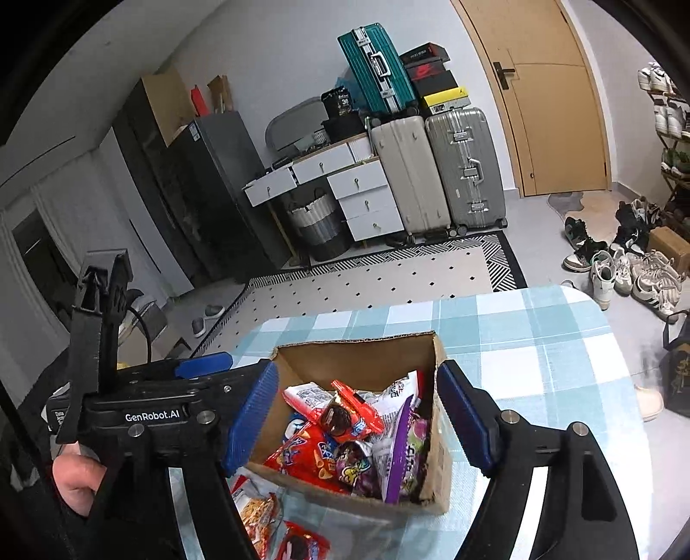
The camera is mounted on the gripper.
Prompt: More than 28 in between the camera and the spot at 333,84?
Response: Yes.

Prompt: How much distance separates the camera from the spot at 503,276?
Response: 106.8 cm.

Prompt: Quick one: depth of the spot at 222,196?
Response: 173.3 cm.

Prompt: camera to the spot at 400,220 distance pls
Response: 159.6 cm.

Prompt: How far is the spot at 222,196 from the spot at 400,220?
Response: 134.2 cm.

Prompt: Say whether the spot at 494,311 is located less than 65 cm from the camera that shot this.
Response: Yes.

